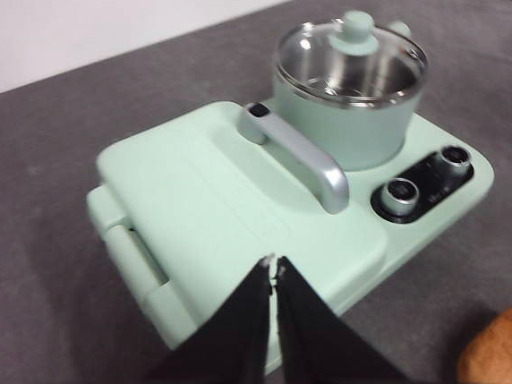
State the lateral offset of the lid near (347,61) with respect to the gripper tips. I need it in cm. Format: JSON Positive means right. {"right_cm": 7.4}
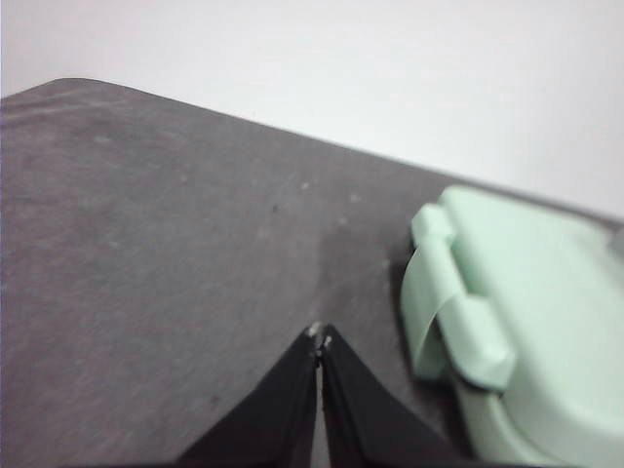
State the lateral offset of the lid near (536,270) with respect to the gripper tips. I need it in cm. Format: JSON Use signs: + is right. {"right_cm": 14.4}
